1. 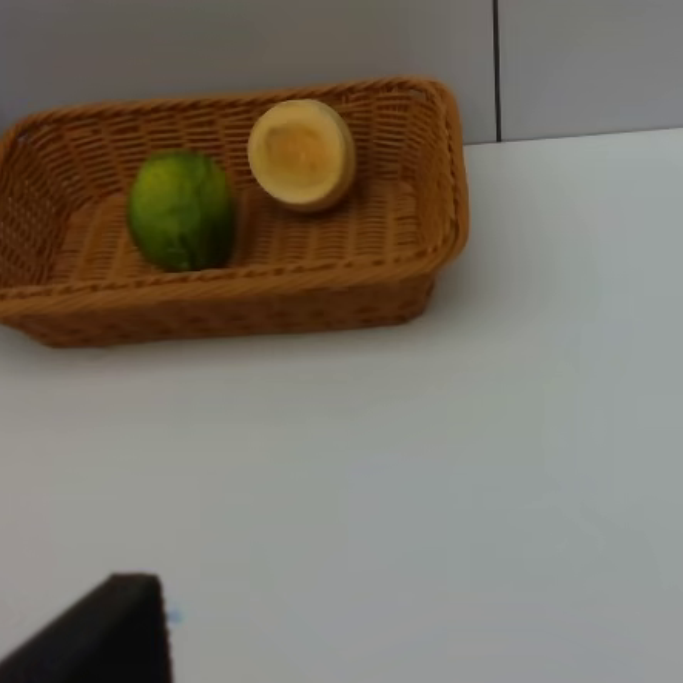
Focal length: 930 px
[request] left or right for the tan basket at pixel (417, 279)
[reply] left
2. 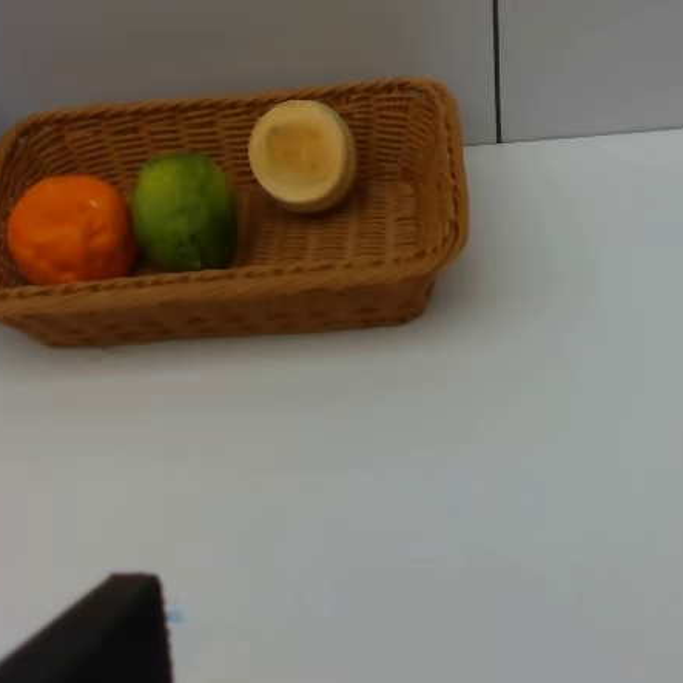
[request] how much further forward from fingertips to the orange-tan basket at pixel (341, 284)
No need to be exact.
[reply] 0.37 m along the approach axis.
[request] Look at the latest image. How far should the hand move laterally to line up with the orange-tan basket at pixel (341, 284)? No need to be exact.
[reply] It comes to 0.06 m to the left.
